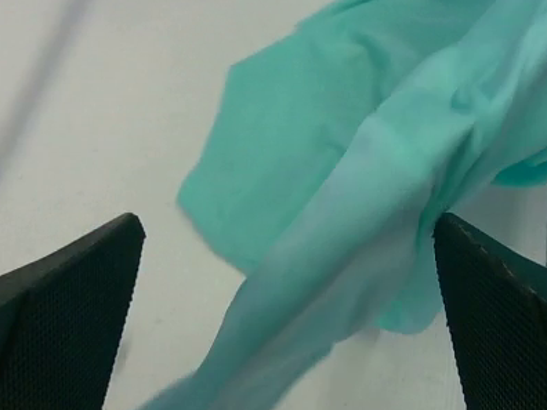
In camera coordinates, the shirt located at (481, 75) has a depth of 13 centimeters.
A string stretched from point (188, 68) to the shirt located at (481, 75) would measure 45 centimeters.
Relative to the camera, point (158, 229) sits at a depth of 50 centimeters.
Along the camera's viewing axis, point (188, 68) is 55 centimeters out.
